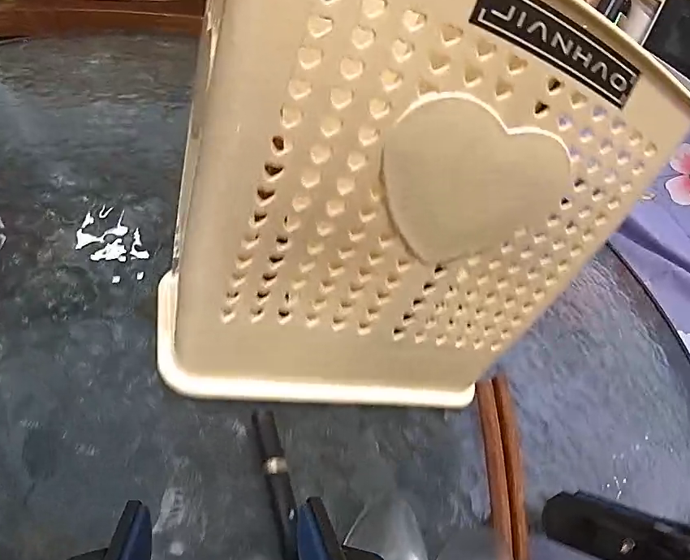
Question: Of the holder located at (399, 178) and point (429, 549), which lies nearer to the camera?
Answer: The holder located at (399, 178)

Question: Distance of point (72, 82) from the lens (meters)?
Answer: 0.333 meters

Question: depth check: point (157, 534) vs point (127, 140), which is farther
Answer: Point (127, 140)

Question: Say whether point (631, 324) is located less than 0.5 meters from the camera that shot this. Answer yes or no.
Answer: Yes

